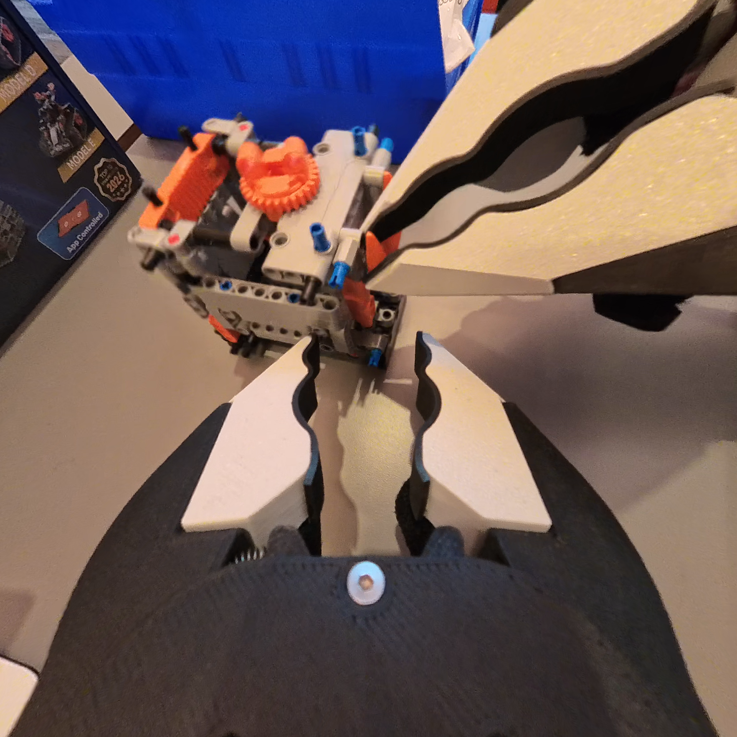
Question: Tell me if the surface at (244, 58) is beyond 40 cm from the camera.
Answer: No.

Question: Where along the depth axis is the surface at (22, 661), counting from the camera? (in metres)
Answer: That's 0.153 m.

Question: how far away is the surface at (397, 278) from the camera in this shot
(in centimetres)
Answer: It's 10.4 cm away.

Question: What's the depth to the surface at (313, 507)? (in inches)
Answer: That's 3.0 in.

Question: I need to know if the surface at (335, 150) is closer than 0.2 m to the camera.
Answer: Yes.

